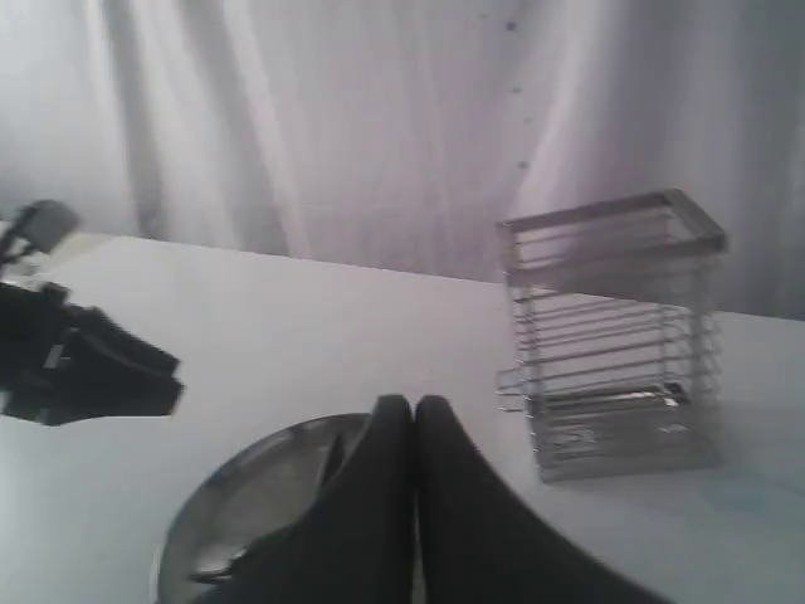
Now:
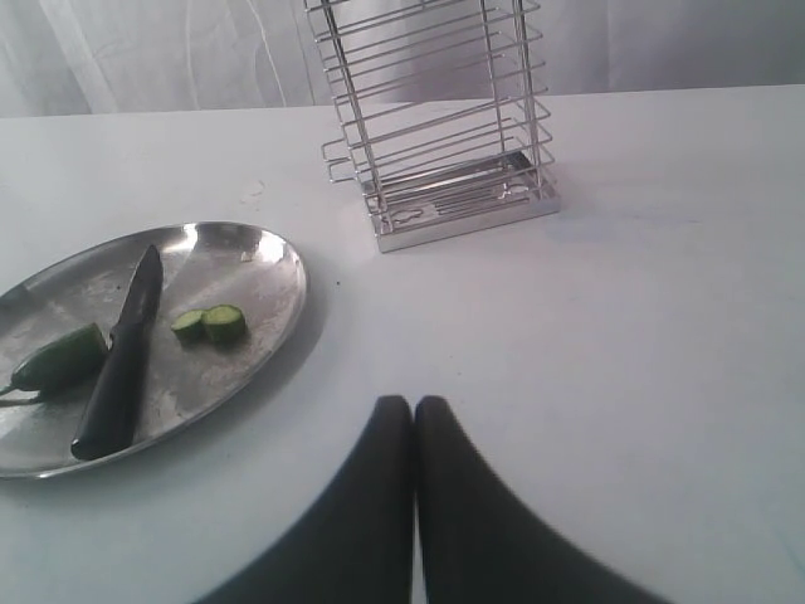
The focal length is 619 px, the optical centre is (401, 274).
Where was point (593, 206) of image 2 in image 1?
[750, 468]
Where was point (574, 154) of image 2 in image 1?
[734, 393]
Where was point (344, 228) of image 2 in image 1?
[506, 438]
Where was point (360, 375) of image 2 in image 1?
out of view
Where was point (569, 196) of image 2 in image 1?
[727, 449]
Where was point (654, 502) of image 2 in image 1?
out of view
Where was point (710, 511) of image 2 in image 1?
out of view
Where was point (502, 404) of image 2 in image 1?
out of view
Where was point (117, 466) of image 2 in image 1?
out of view
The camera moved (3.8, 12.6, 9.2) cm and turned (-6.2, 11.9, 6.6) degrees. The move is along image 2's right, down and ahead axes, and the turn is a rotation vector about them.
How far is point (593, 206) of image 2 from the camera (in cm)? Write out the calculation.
In image 1: (750, 468)
Lens distortion: small
Corrected for the turn = (750, 468) rotated by (6.2, -11.9, -6.6) degrees = (604, 353)
Disparity in y = 353 - 206 = 147 px
Pixels from centre = 353 - 274 = 79 px
Depth = (focal length * move down - pixels from centre * move ahead) / disparity = (619 * 12.6 - 79 * 9.2) / 147 = (7799.4 - 726.8) / 147 = 7072.6 / 147 = 48.1 cm
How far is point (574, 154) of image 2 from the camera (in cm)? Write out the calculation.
In image 1: (734, 393)
Lens distortion: small
Corrected for the turn = (734, 393) rotated by (6.2, -11.9, -6.6) degrees = (587, 289)
Disparity in y = 289 - 154 = 135 px
Pixels from centre = 289 - 274 = 15 px
Depth = (focal length * move down - pixels from centre * move ahead) / disparity = (619 * 12.6 - 15 * 9.2) / 135 = (7799.4 - 138) / 135 = 7661.4 / 135 = 56.8 cm
